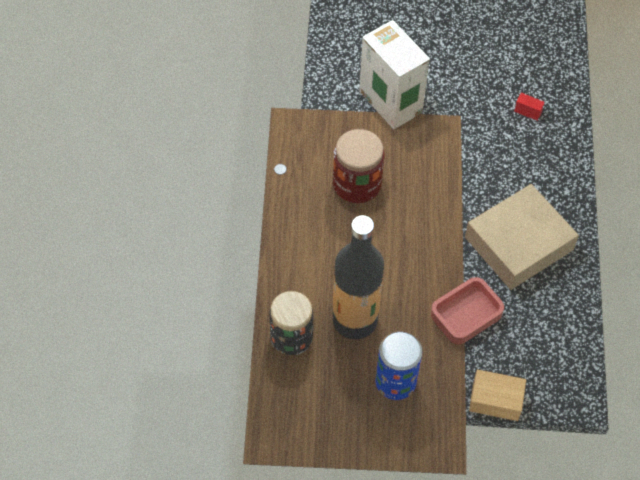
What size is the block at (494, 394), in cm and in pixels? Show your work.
Physical size ~ 8.0 cm
Endpoints: (472, 390), (522, 400)
Apparent size = sqrt((522 - 472)**2 + (400 - 390)**2) = 51 px
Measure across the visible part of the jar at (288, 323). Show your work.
Physical size ~ 6.6 cm
Endpoints: (270, 323), (312, 323)
Apparent size = 312 - 270 = 42 px
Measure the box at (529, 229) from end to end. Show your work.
Physical size ~ 14.9 cm
Endpoints: (484, 259), (557, 212)
Apparent size = sqrt((557 - 484)**2 + (259 - 212)**2) = 87 px
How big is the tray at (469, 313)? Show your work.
Physical size ~ 8.6 cm
Endpoints: (453, 289), (481, 331)
Apparent size = sqrt((481 - 453)**2 + (331 - 289)**2) = 50 px
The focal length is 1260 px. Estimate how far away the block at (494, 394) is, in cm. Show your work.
Distance from the camera = focal length * physical size / apparent size = 1260 * 8.0 / 51 = 197.6 cm
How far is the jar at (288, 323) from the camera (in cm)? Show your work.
Distance from the camera = focal length * physical size / apparent size = 1260 * 6.6 / 42 = 198.0 cm
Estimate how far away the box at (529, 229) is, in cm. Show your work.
Distance from the camera = focal length * physical size / apparent size = 1260 * 14.9 / 87 = 215.8 cm
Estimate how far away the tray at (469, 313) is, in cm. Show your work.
Distance from the camera = focal length * physical size / apparent size = 1260 * 8.6 / 50 = 216.7 cm
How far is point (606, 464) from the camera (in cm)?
293.5
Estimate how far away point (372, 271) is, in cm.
190.4
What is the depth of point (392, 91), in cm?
221.0
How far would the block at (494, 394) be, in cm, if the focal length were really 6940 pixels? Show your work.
Distance from the camera = focal length * physical size / apparent size = 6940 * 8.0 / 51 = 1088.6 cm
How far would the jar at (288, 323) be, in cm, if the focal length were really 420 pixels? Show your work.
Distance from the camera = focal length * physical size / apparent size = 420 * 6.6 / 42 = 66.0 cm
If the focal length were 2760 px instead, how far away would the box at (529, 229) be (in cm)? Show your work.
Distance from the camera = focal length * physical size / apparent size = 2760 * 14.9 / 87 = 472.7 cm
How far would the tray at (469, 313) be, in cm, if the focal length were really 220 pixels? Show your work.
Distance from the camera = focal length * physical size / apparent size = 220 * 8.6 / 50 = 37.8 cm
